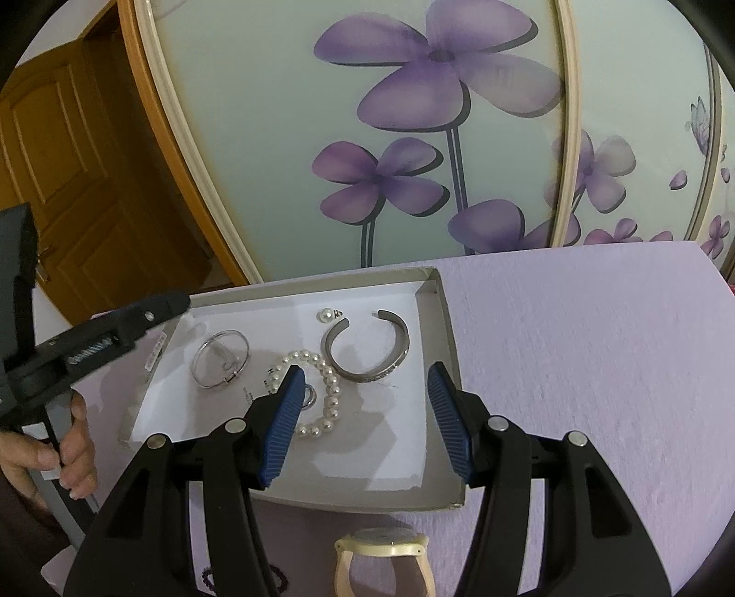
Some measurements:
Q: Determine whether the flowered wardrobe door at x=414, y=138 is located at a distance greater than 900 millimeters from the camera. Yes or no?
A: No.
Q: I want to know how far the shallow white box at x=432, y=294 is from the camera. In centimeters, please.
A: Roughly 24.4 centimeters.
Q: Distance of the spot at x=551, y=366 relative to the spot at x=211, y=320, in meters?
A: It's about 0.339 meters.
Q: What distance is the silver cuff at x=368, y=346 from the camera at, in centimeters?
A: Roughly 23.0 centimeters from the viewpoint.
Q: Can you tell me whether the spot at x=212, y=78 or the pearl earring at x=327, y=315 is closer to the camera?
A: The pearl earring at x=327, y=315 is nearer the lens.
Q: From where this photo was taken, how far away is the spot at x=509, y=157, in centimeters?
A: The depth is 48.9 centimeters.
